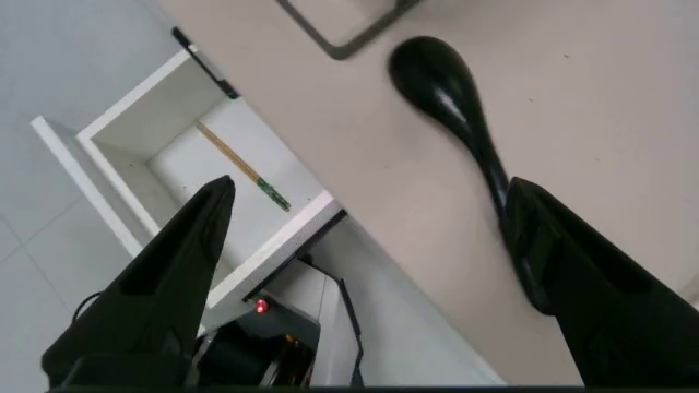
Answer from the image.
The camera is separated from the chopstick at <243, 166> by 62 cm.
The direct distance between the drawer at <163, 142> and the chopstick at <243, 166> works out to 15 cm.
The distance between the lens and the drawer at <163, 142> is 62 cm.
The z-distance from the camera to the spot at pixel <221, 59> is 21 cm.
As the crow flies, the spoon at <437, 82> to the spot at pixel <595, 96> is 10 cm.
